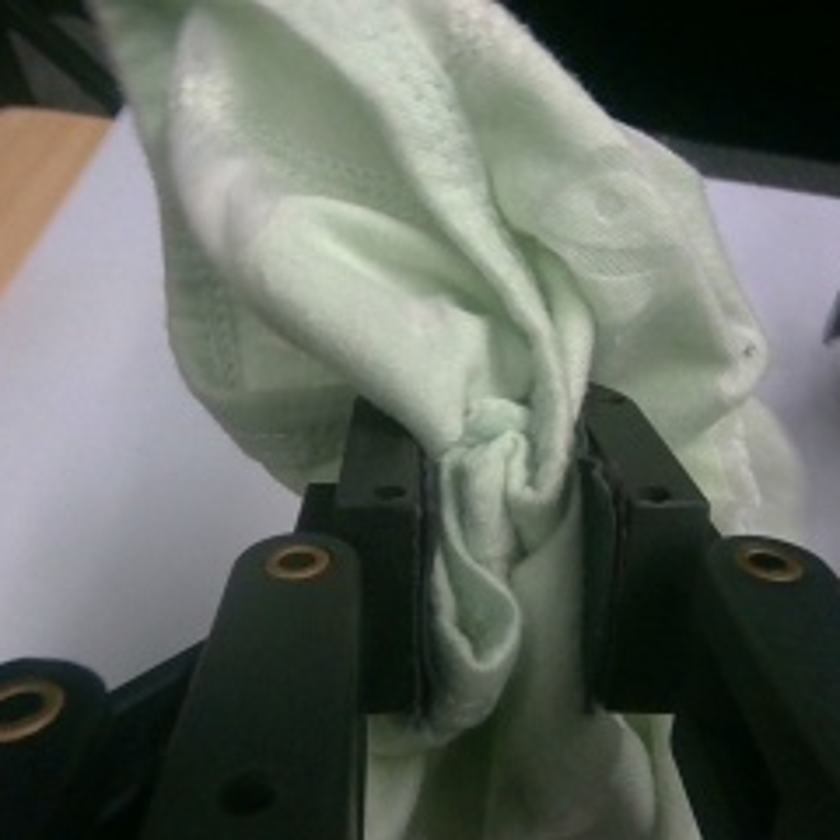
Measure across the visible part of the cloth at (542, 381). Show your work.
Real size ≈ 8.3 cm
Endpoints: (255, 455), (756, 326)
Apparent size = √((756 - 255)² + (455 - 326)²) = 517 px
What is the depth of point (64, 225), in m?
0.402
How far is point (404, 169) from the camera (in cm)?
9.4
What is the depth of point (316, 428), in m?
0.123
